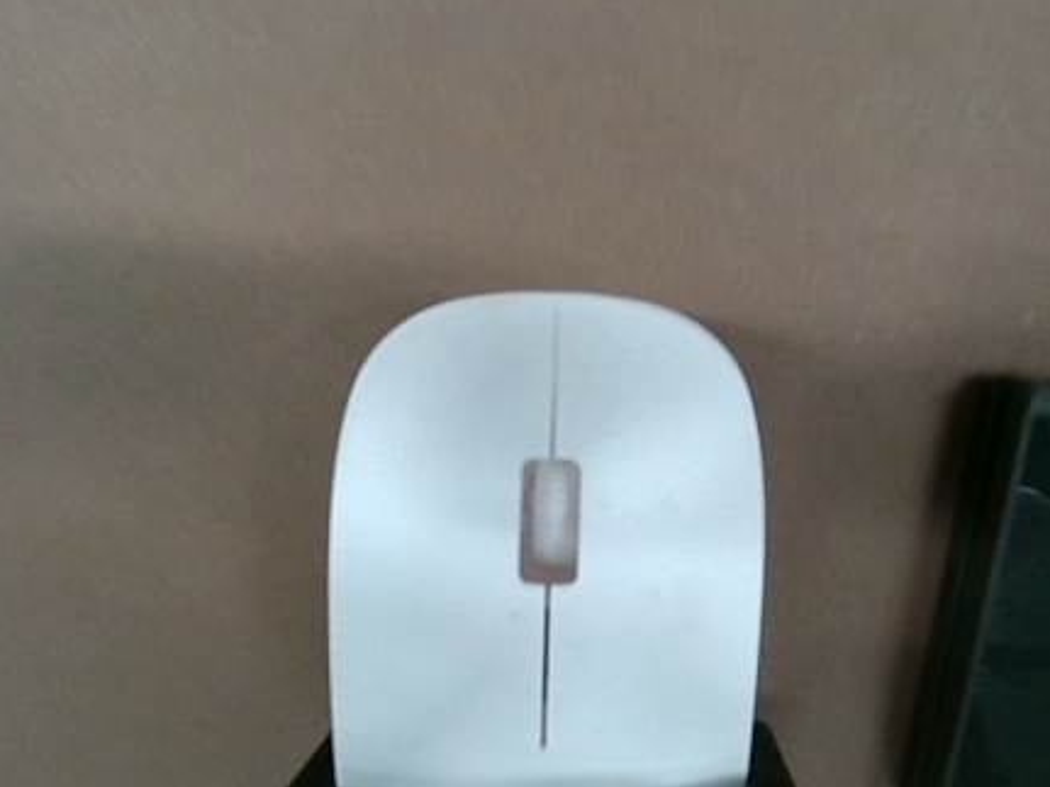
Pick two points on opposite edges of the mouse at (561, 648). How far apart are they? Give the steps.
Actual size ≈ 5.8 cm
Endpoints: (330, 648), (758, 648)
Size in the image = 758 - 330 = 428 px
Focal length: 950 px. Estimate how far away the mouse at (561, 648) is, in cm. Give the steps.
Distance = focal length · actual size / size in the image = 950 · 5.8 / 428 = 12.9 cm
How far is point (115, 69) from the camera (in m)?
0.134
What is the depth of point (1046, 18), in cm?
13.8
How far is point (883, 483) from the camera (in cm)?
15.3
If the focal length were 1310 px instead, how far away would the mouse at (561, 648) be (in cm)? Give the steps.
Distance = focal length · actual size / size in the image = 1310 · 5.8 / 428 = 17.8 cm
